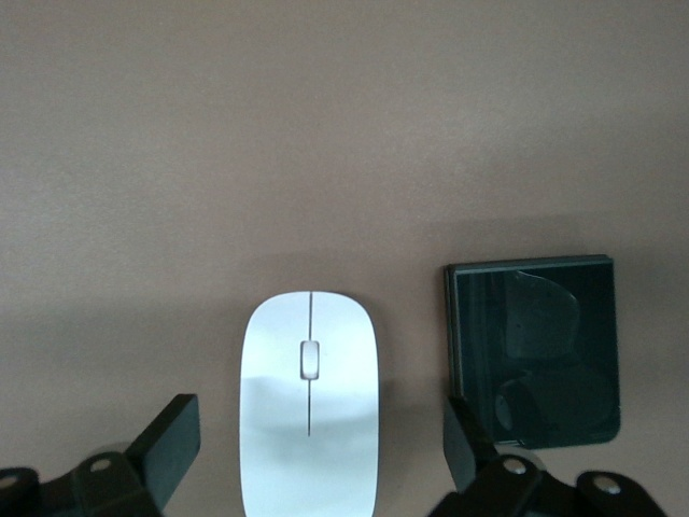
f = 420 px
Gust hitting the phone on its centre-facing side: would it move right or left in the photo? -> Right.
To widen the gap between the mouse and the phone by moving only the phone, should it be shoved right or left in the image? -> Right.
